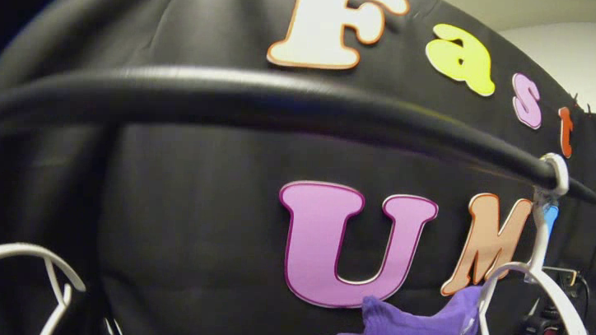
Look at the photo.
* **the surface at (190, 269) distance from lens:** 0.38 m
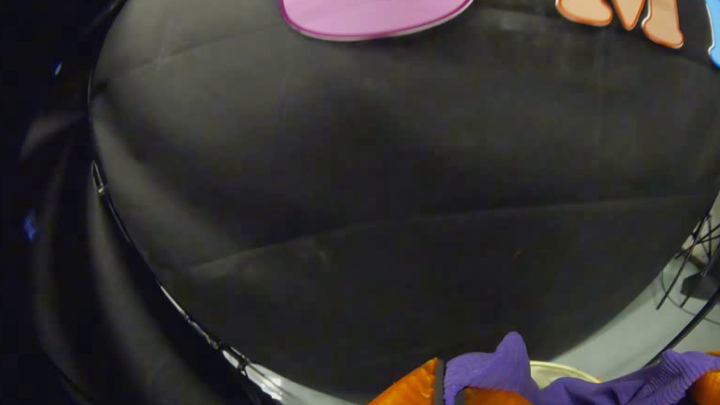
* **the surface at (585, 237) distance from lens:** 0.39 m
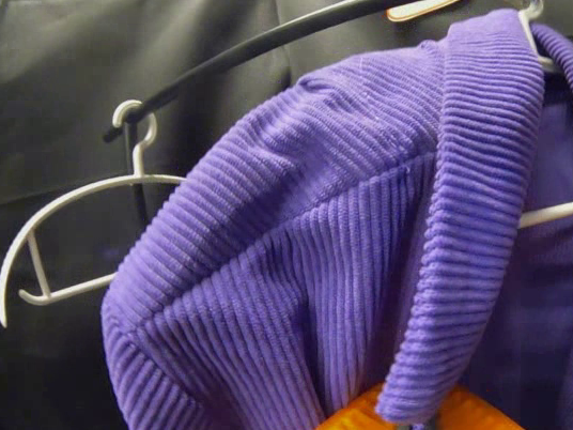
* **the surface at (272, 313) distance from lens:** 0.11 m
